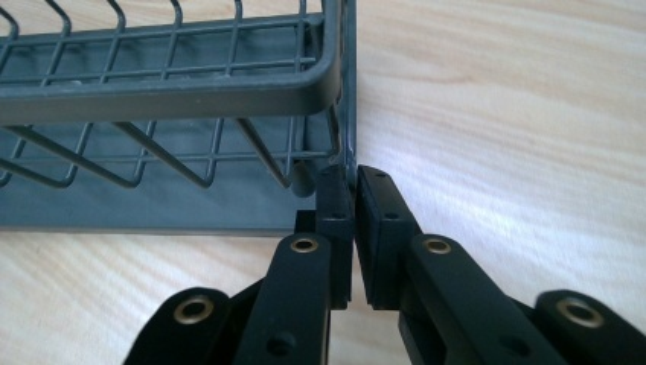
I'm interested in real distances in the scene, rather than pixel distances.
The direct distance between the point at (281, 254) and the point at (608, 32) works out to 203 mm.
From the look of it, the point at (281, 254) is 67 mm from the camera.
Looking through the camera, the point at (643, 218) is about 133 mm away.
